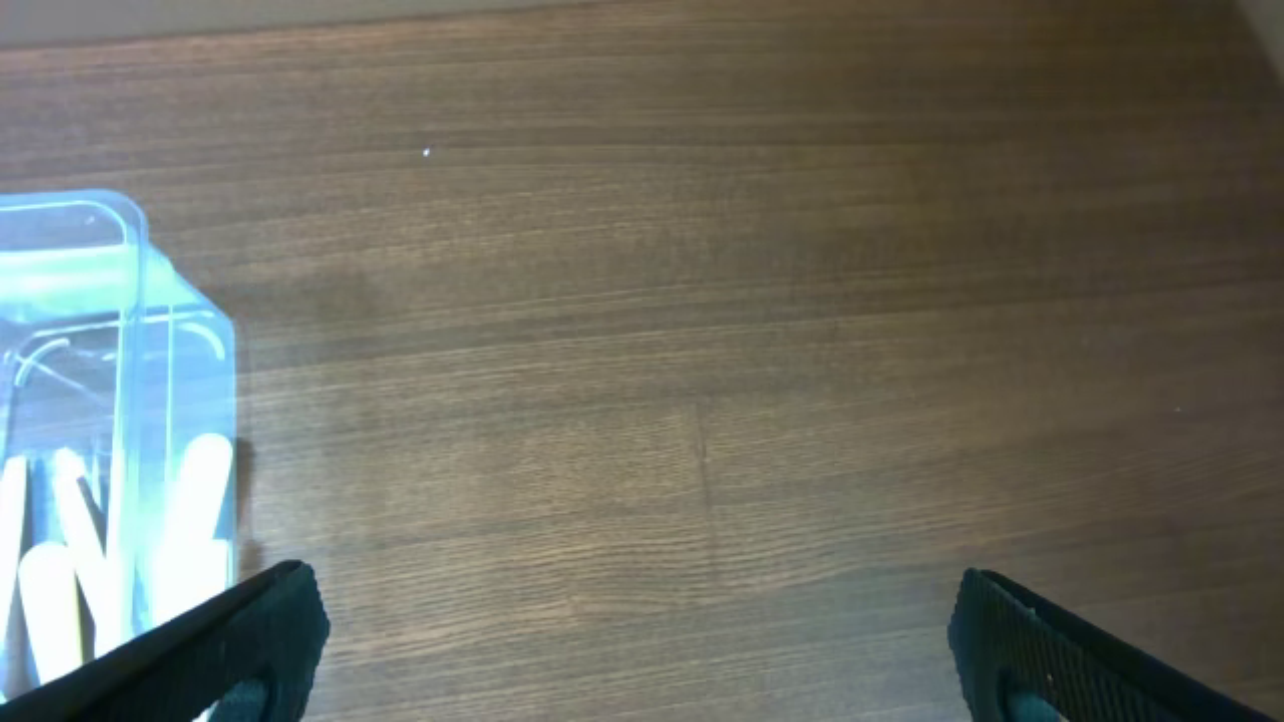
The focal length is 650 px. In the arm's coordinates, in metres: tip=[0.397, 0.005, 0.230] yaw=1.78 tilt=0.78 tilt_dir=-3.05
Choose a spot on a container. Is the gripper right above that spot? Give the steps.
Container: pixel (127, 402)
Going straight down, the gripper lands at: (583, 592)
Error right in the picture ~ -0.174 m
Error up in the picture ~ 0.066 m
Picture right, in the arm's axes = (cos(yaw), sin(yaw)) = (cos(1.78), sin(1.78)) = (-0.208, 0.978)
Picture up, in the arm's axes = (-sin(yaw), cos(yaw)) = (-0.978, -0.208)
Move = error right * picture right + error up * picture up = -0.174 * (-0.208, 0.978) + 0.066 * (-0.978, -0.208) = (-0.028, -0.184) m
New position = tip + move = (0.397, 0.005) + (-0.028, -0.184) = (0.369, -0.179) m
Length of the move = sqrt((-0.028)**2 + (-0.184)**2) = 0.186 m
Lined up (within 0.02 m)? 0.186 >= 0.02, so no
